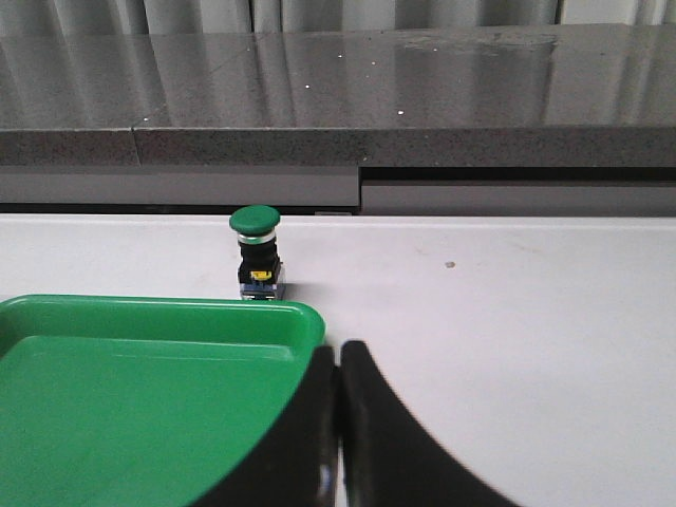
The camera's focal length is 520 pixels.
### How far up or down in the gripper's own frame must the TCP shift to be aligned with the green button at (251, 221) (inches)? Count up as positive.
-2.0

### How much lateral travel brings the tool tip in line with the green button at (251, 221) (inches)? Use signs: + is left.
2.6

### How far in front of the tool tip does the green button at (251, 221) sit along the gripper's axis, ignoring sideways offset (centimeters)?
26.8

